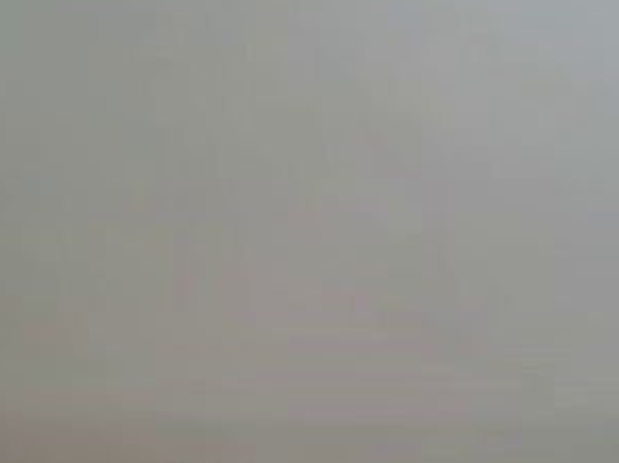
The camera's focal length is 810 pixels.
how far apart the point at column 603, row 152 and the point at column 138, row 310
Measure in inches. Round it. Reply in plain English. The straight-line distance between the point at column 603, row 152 and the point at column 138, row 310 is 9in.
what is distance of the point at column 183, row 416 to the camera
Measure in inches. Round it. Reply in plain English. The distance from the camera to the point at column 183, row 416 is 18in.
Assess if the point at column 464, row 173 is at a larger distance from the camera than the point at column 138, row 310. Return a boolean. false
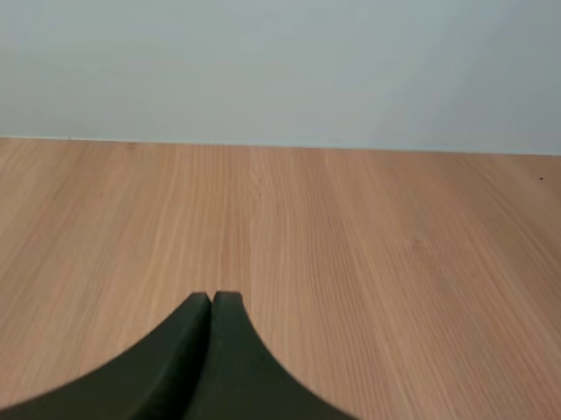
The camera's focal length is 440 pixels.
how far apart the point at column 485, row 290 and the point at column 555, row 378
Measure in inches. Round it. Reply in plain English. The straight-line distance between the point at column 485, row 290 and the point at column 555, row 378 is 3in.
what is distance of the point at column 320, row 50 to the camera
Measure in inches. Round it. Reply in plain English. The distance from the camera to the point at column 320, row 50 is 17in.
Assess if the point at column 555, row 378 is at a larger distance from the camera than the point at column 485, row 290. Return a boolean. false
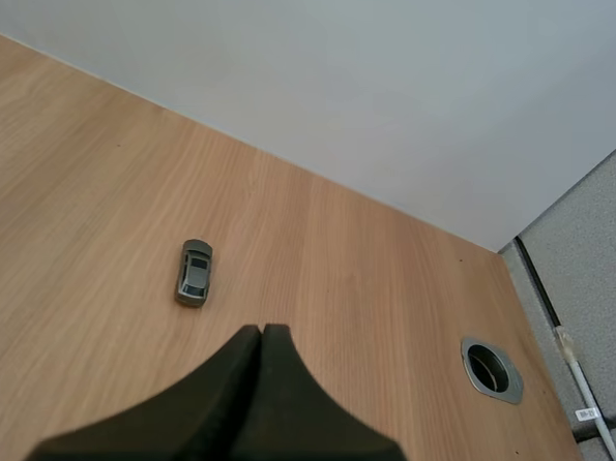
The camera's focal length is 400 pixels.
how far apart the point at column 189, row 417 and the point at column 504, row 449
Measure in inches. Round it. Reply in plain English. The straight-line distance between the point at column 189, row 417 and the point at column 504, row 449 is 17in.
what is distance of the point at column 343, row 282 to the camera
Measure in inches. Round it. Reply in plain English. The distance from the camera to the point at column 343, row 282 is 17in.
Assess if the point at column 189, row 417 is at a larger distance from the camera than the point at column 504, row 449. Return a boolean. false
